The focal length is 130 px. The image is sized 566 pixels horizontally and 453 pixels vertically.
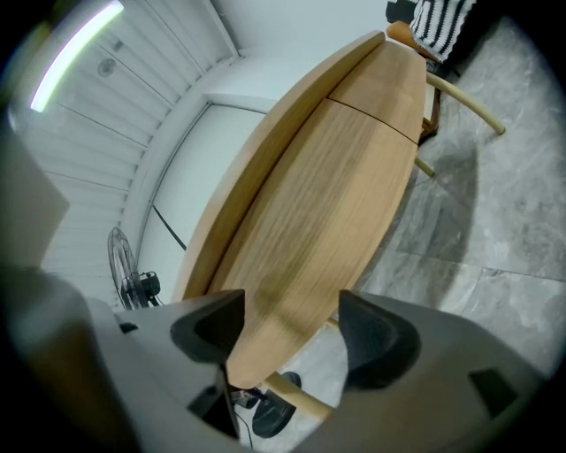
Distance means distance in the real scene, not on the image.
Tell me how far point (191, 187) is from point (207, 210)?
170.4 cm

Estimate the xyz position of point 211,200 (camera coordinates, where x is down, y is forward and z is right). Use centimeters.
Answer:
(-1.9, 9.1, -5.5)

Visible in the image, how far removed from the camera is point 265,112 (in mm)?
1238

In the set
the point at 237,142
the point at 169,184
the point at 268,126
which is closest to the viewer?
the point at 268,126

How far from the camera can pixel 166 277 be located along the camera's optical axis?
4.496 feet

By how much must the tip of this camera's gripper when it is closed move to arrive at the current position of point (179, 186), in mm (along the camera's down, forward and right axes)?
(-564, 1303, -1357)

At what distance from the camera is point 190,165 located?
1.39 metres

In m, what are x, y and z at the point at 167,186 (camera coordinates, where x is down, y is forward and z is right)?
(-0.559, 1.471, -1.651)

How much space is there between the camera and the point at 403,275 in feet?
1.34

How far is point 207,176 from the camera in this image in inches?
51.69

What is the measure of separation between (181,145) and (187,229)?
1.30 metres

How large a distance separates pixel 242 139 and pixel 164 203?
4.520 ft

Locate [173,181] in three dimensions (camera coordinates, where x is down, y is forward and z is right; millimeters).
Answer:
(-598, 1446, -1508)

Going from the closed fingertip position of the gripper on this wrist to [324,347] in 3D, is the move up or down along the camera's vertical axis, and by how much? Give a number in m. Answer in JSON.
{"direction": "down", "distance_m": 0.638}

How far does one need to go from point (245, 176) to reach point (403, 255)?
669 millimetres

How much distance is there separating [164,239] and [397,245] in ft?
7.58

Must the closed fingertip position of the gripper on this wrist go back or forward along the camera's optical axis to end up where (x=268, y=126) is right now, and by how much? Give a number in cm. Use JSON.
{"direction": "back", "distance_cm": 1.9}

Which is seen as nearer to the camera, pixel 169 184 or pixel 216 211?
pixel 216 211

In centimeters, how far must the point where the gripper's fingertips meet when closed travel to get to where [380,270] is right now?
62.1

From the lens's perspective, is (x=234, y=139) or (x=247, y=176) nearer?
(x=247, y=176)

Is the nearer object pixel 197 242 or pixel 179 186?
pixel 197 242

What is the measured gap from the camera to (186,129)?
1.47 metres

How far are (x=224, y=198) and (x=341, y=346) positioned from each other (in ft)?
2.83

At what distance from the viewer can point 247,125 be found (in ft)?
4.16

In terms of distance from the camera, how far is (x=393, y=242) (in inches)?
21.17

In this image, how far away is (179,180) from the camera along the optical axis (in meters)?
1.42

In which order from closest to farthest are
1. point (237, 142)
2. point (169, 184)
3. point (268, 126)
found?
point (268, 126)
point (237, 142)
point (169, 184)
